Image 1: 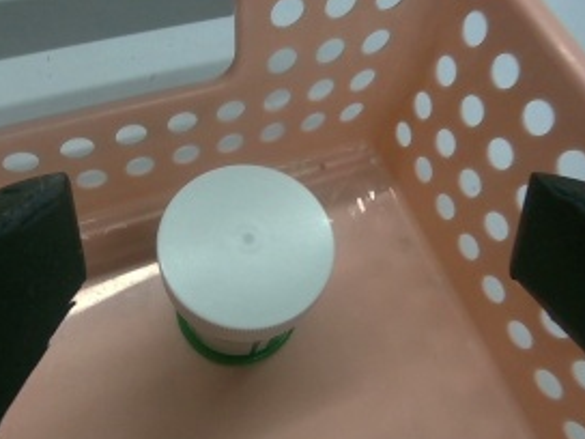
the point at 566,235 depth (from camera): 7.8 centimetres
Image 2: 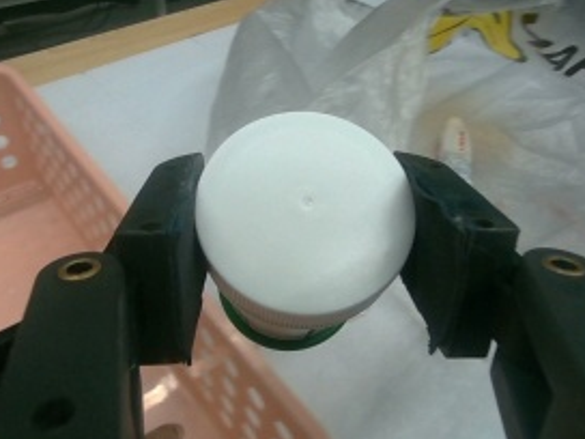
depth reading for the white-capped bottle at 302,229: 7.7 centimetres
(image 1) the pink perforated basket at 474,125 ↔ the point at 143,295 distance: 11.4 centimetres
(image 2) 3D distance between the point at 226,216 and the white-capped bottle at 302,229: 1.3 centimetres
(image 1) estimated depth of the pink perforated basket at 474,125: 13.5 centimetres
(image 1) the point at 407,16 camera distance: 13.4 centimetres
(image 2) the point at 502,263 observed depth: 6.7 centimetres
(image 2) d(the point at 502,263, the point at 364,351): 20.0 centimetres
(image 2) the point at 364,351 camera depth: 25.6 centimetres
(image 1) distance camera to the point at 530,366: 14.1 centimetres
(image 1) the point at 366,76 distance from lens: 15.2 centimetres
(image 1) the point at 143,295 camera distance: 15.0 centimetres
